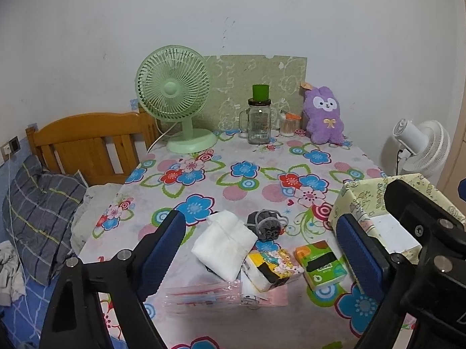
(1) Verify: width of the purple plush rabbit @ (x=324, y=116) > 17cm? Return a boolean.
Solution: False
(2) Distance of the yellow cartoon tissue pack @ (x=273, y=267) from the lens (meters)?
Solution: 0.235
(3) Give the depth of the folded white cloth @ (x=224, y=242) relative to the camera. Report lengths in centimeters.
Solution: 25.5
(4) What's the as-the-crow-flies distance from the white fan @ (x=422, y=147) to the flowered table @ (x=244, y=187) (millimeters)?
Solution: 753
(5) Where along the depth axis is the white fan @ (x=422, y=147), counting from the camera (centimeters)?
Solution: 66.8
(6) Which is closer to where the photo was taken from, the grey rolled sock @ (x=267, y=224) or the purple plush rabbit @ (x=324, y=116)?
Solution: grey rolled sock
